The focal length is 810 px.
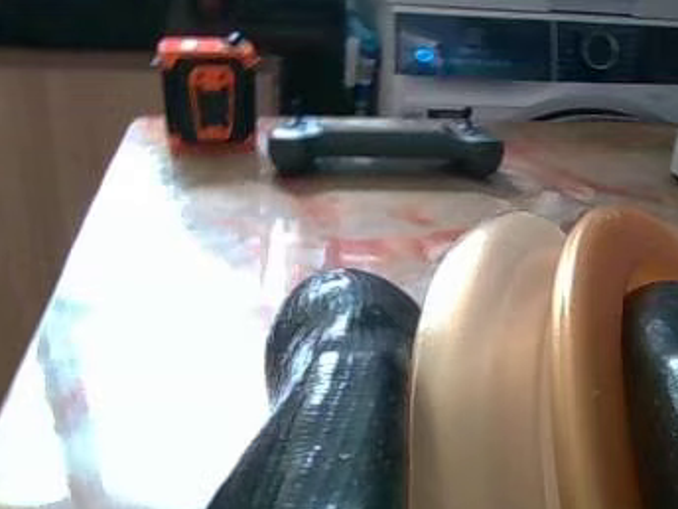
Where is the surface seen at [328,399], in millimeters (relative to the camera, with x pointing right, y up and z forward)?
(-1, -13, 71)

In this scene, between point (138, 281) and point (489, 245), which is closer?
point (489, 245)

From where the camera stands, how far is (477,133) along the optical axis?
69.1 centimetres

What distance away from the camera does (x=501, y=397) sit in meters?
0.08

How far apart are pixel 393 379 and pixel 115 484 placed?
0.28 meters

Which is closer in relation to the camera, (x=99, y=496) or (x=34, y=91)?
(x=99, y=496)

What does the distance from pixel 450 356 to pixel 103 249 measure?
1.571ft

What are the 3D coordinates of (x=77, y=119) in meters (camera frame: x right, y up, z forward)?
(-0.329, 0.172, 1.086)

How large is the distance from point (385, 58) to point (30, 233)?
20.98 inches

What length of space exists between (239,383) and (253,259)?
0.469ft

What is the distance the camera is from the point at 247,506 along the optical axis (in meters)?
0.06

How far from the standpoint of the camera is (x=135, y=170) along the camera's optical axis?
676 millimetres

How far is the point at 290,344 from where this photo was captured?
87 mm

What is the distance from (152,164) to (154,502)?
42.2 centimetres

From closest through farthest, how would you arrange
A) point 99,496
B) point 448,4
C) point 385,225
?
point 99,496 → point 385,225 → point 448,4

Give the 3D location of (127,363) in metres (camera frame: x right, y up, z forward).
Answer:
(-0.102, -0.054, 0.410)

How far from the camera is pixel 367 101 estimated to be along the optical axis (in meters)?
1.09

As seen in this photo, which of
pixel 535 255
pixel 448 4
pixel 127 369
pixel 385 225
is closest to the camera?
pixel 535 255

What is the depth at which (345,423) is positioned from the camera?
68 mm

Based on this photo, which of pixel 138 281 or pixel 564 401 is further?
pixel 138 281

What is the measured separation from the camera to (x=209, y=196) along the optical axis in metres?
0.63

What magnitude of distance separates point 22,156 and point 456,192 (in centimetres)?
67.6

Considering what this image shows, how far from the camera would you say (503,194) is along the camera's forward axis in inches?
25.86
